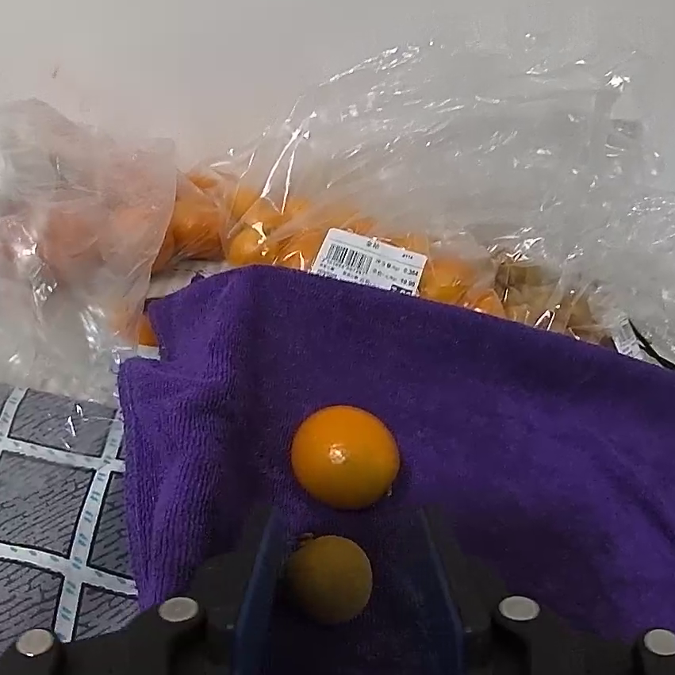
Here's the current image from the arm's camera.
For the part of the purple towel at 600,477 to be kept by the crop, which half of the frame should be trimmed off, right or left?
left
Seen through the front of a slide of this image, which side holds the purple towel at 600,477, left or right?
right
